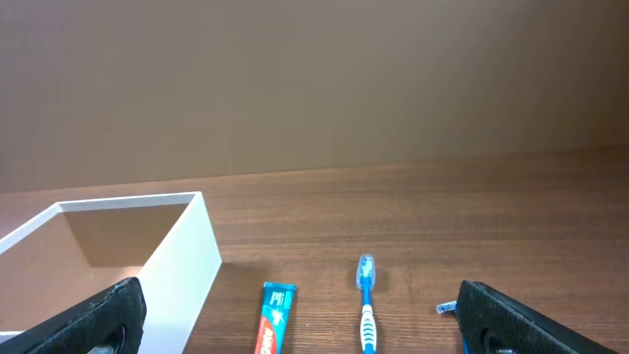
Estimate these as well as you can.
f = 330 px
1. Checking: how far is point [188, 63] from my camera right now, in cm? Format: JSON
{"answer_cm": 55.2}
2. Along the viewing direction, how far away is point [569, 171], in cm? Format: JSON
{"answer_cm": 51.4}
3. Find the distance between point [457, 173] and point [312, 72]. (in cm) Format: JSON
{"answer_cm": 29.7}
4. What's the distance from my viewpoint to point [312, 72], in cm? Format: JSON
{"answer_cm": 54.8}
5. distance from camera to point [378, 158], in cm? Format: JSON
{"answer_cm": 61.4}
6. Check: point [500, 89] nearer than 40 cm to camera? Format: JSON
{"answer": false}
